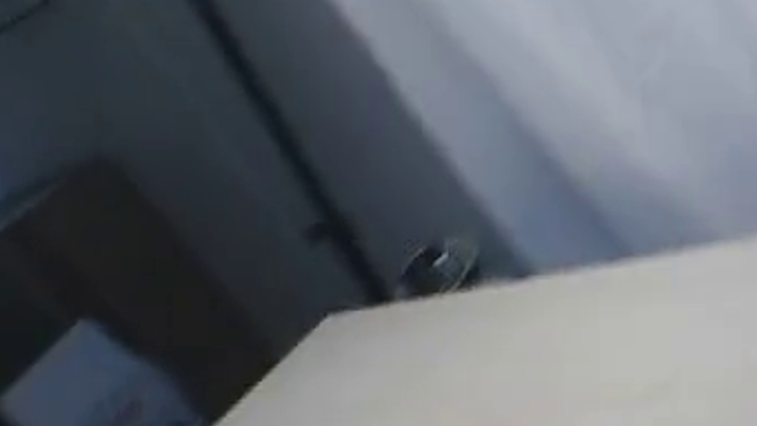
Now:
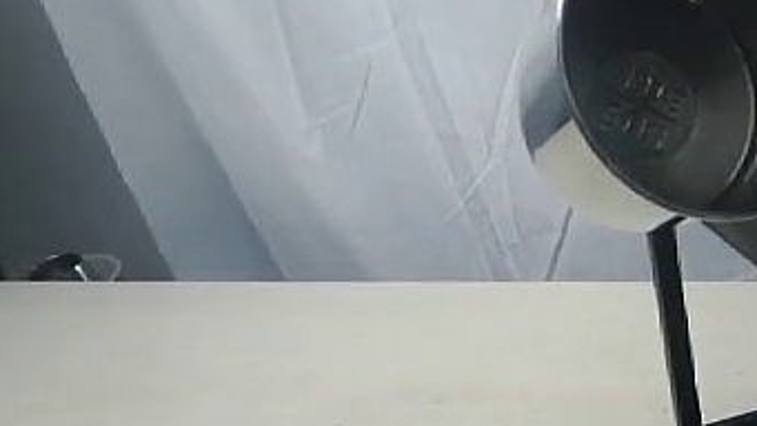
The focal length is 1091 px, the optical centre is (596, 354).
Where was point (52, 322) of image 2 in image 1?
[440, 330]
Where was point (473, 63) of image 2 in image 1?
out of view
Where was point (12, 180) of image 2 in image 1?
[374, 197]
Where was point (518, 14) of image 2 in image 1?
out of view
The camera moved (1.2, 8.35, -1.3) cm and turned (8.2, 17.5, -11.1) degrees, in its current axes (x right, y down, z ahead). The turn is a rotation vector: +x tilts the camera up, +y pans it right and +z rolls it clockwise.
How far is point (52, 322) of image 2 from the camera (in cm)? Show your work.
Same point in image 1: (440, 330)
Lens distortion: small
With the camera's turn undone = (440, 330) rotated by (-8.2, -17.5, 11.1) degrees = (65, 425)
Shift in y = 425 - 322 = 103 px
Pixels from centre = 425 - 354 = 71 px
Depth = (focal length * move down - pixels from centre * move ahead) / shift = (1091 * 8.35 - 71 * (-1.3)) / 103 = (9109.85 - (-92.3)) / 103 = 9202.15 / 103 = 89.3 cm
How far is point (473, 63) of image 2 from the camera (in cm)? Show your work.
Same point in image 1: out of view, so can't triangulate
Depth ~ 81.0 cm
